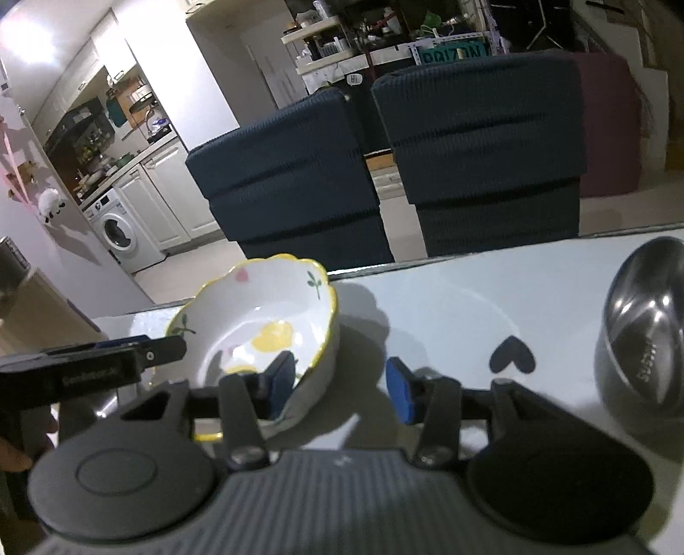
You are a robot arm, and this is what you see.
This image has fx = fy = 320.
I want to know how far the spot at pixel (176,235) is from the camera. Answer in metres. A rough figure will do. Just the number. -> 2.20
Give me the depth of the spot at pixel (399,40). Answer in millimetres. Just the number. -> 1197
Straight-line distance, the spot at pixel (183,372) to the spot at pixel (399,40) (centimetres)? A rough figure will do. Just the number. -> 168
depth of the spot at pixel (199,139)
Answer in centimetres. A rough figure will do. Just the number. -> 160
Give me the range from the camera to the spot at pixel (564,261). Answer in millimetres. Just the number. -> 212
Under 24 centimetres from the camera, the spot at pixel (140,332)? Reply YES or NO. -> NO
